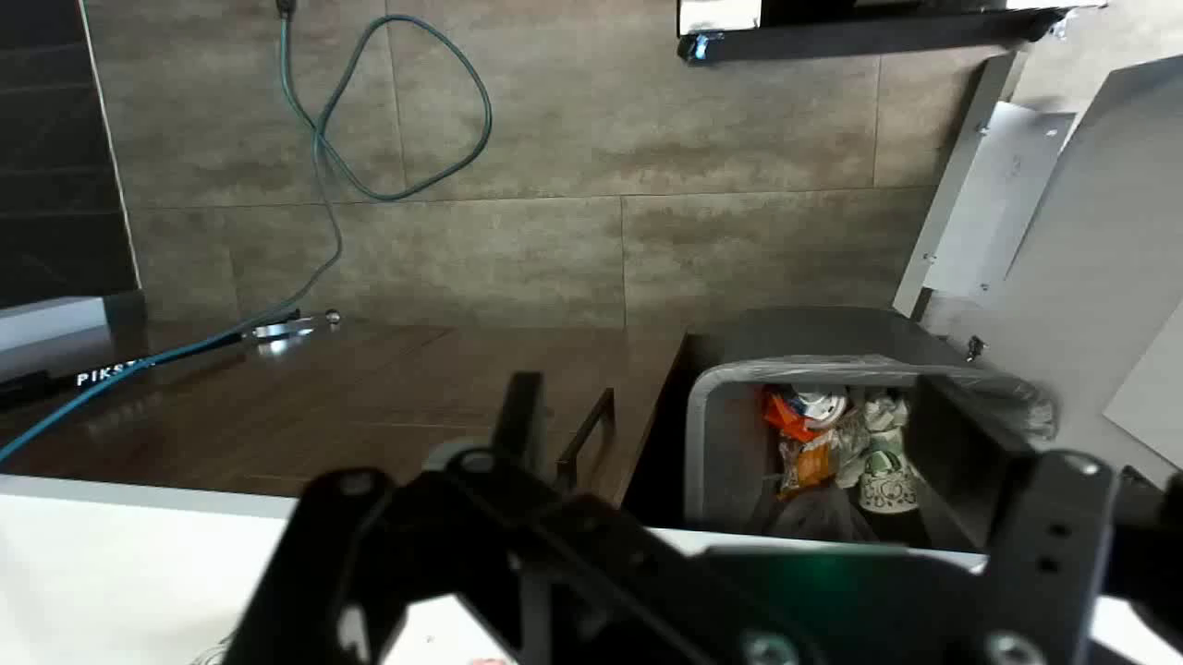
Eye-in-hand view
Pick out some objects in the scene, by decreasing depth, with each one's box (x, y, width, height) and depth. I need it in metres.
1. orange plastic wrapper: [778, 430, 59, 70]; 0.969 m
2. gray trash bin: [683, 308, 372, 225]; 0.881 m
3. brown wooden cabinet: [0, 321, 682, 183]; 0.880 m

